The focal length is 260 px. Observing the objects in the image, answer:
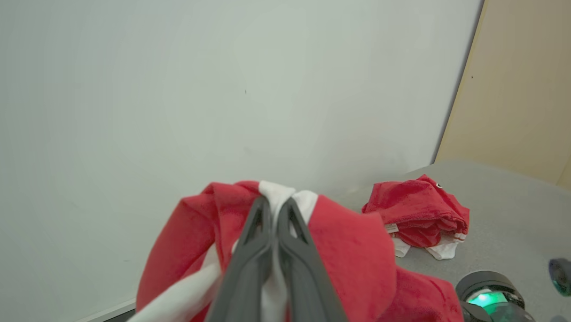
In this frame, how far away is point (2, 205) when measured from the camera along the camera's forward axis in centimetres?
40.9

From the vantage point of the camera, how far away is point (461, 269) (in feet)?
1.52

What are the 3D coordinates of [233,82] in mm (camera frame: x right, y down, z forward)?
(-130, -193, 655)

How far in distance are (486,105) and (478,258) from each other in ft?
3.74

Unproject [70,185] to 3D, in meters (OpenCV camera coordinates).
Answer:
(-0.426, 0.047, 0.476)

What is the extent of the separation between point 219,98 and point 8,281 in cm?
58.5

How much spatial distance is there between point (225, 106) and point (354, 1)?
1.773 feet

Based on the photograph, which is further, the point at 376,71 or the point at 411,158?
the point at 411,158

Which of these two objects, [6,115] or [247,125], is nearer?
[6,115]

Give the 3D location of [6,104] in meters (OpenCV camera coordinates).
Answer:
(-0.460, -0.098, 0.389)

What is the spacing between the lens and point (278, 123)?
0.79m

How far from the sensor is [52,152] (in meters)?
0.45

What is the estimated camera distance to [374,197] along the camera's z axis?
0.58 meters

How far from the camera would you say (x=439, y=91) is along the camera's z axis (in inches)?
56.51

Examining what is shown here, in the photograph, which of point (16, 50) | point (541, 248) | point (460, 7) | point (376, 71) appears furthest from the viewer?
point (460, 7)

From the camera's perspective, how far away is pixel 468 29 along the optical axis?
143.6cm

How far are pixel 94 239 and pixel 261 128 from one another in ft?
1.63

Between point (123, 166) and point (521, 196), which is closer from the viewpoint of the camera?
point (123, 166)

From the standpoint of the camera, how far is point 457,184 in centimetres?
81.7

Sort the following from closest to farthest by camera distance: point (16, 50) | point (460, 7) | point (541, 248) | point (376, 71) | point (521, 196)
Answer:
point (16, 50) → point (541, 248) → point (521, 196) → point (376, 71) → point (460, 7)

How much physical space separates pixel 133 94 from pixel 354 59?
0.71 m

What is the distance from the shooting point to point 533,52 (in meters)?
1.16

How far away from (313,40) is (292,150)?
325 millimetres
